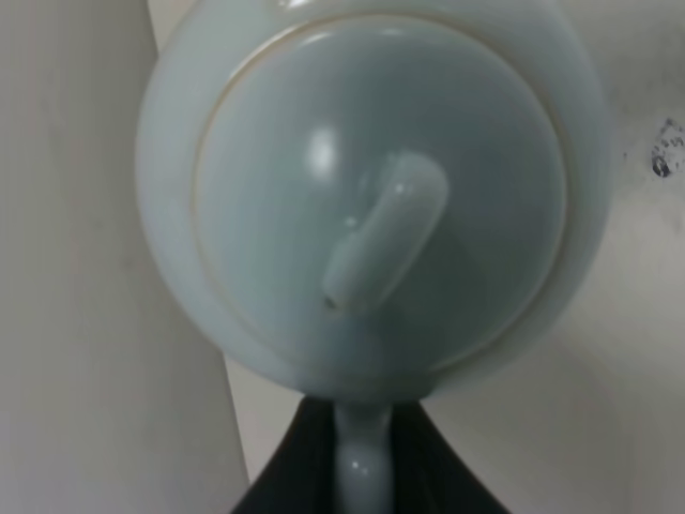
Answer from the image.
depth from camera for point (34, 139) 28.2 centimeters or so.
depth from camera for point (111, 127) 29.7 centimeters or so.
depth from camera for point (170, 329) 30.0 centimeters or so.
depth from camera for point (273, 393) 26.3 centimeters or so.
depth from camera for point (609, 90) 16.6 centimeters or so.
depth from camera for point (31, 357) 27.7 centimeters or so.
